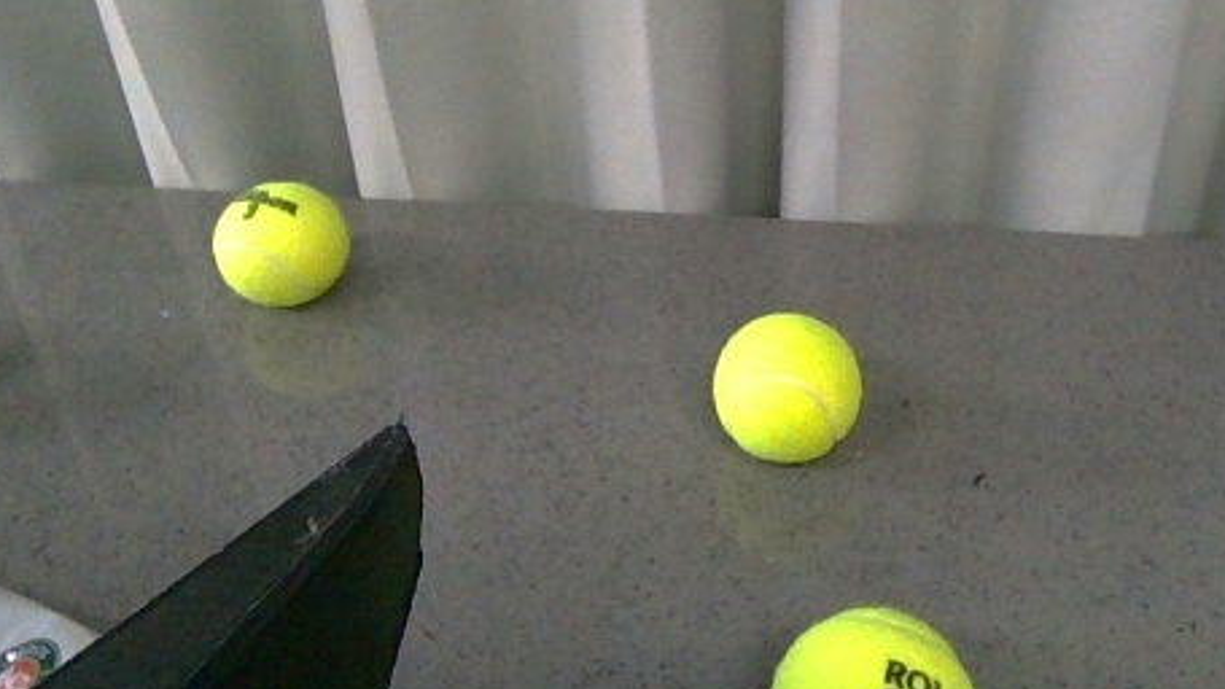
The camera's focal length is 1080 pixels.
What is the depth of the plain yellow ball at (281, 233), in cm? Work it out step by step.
Real span ≈ 6.6 cm
Endpoints: (281, 184), (281, 305)
Span in the image = 305 - 184 = 121 px
Depth = focal length * real span / span in the image = 1080 * 6.6 / 121 = 58.9 cm
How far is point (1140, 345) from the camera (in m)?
0.577
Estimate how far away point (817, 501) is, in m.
0.476
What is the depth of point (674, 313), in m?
0.600
